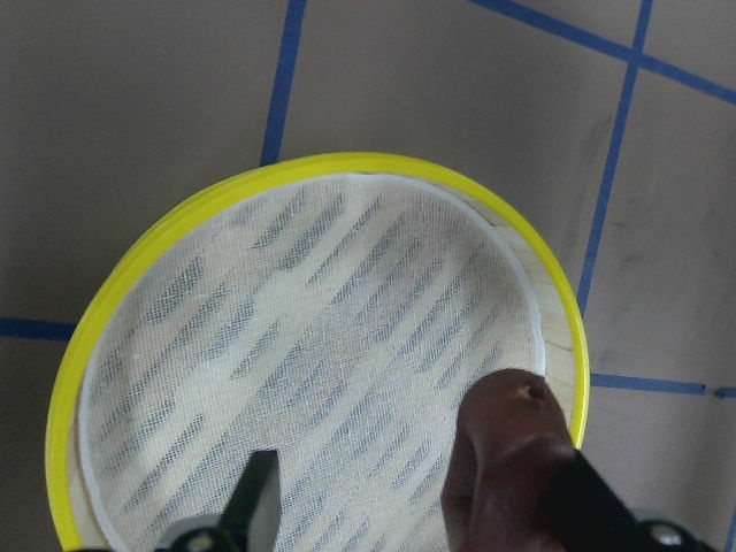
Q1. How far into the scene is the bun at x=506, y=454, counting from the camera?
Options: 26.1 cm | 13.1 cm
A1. 13.1 cm

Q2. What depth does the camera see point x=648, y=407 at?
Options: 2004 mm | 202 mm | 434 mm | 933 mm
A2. 434 mm

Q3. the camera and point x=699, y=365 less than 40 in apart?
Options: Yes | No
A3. Yes

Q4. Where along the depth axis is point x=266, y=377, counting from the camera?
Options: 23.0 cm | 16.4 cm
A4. 23.0 cm

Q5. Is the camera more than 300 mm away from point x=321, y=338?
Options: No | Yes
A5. No

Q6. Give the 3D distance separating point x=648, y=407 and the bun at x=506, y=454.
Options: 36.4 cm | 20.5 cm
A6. 36.4 cm

